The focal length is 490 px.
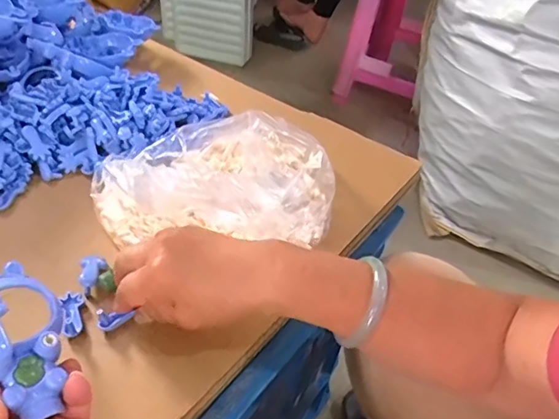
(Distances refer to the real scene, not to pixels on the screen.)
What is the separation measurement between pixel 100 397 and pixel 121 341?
0.142 feet

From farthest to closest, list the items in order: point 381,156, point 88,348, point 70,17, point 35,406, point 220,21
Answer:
point 220,21 > point 70,17 > point 381,156 > point 88,348 > point 35,406

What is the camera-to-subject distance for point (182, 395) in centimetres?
33.3

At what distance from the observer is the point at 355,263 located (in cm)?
36.0

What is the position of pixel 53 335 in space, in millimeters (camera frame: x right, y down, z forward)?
(-134, 75, 287)

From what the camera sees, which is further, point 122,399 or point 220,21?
point 220,21

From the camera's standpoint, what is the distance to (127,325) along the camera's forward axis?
1.206 feet

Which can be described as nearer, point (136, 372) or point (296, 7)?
point (136, 372)

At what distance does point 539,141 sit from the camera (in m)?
0.842

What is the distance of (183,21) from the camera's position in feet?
5.443

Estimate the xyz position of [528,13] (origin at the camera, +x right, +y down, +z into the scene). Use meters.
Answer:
(0.395, -0.311, 0.770)

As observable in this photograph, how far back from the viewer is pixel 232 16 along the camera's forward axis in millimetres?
1557

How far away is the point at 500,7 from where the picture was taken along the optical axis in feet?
2.708

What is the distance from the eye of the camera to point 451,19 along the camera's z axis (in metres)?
0.917

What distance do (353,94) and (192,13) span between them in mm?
618

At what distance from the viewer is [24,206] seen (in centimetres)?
46.0

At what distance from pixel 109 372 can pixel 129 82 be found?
0.336m

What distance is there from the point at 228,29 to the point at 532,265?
114.8 centimetres

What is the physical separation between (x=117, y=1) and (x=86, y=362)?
184.4 centimetres

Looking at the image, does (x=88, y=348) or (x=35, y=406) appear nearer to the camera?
(x=35, y=406)

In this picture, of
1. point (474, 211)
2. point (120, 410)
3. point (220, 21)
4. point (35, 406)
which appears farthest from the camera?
point (220, 21)

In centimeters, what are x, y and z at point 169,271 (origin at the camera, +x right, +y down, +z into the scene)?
(-7.2, 4.0, 31.6)

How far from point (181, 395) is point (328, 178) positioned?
0.240 m
